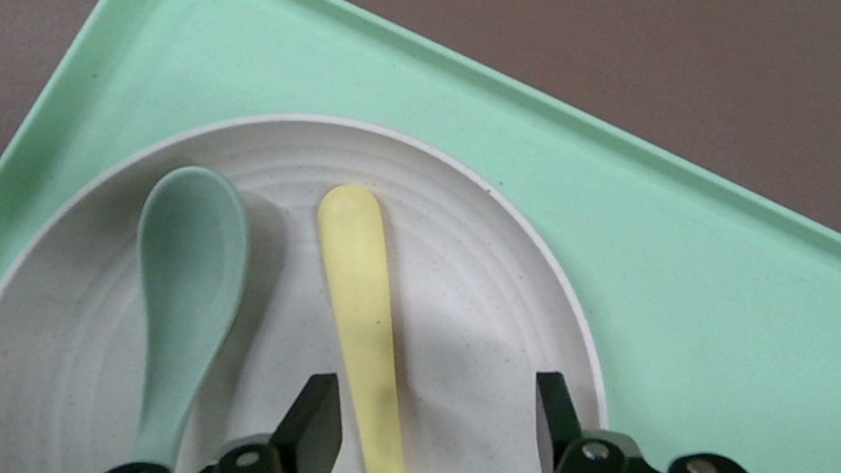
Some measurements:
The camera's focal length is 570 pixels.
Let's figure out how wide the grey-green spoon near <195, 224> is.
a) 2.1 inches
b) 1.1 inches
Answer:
b) 1.1 inches
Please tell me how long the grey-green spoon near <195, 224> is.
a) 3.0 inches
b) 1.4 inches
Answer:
a) 3.0 inches
